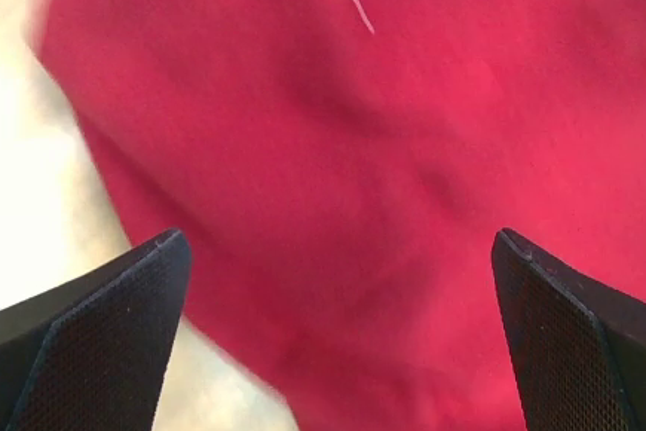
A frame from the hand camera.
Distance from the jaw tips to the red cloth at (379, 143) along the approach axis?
5.3 cm
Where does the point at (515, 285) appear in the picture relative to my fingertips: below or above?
Below
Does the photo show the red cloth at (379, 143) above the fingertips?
Yes
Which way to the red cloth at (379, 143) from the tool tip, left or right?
Right
